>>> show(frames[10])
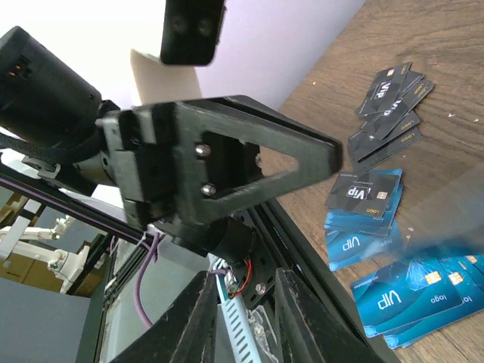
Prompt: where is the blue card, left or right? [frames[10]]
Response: Right

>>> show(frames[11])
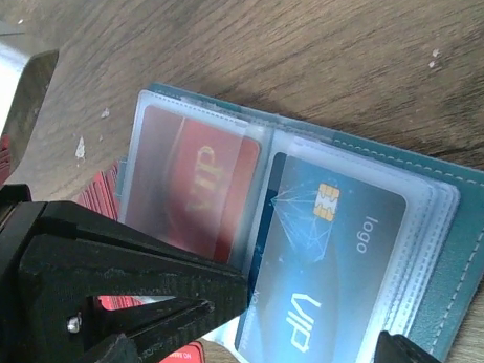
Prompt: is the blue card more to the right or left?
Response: Right

